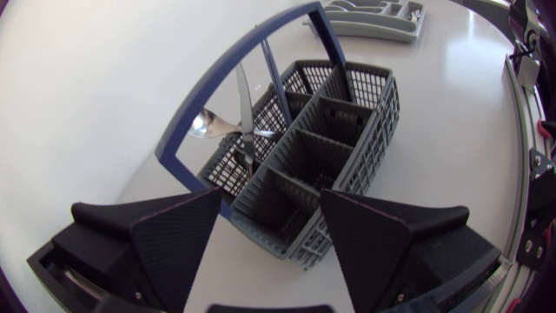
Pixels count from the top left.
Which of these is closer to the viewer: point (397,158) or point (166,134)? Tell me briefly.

In the depth comparison of point (397,158) and point (166,134), the closer one is point (166,134).

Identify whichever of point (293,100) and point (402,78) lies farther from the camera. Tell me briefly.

Of point (293,100) and point (402,78), the one sitting further away is point (402,78).

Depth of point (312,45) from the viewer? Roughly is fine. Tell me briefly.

The estimated depth of point (312,45) from the camera is 53cm.

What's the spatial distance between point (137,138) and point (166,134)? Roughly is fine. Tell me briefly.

The estimated distance from point (166,134) to point (137,138) is 61cm.

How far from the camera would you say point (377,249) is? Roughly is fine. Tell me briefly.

The distance between the lens and point (377,249) is 6cm.

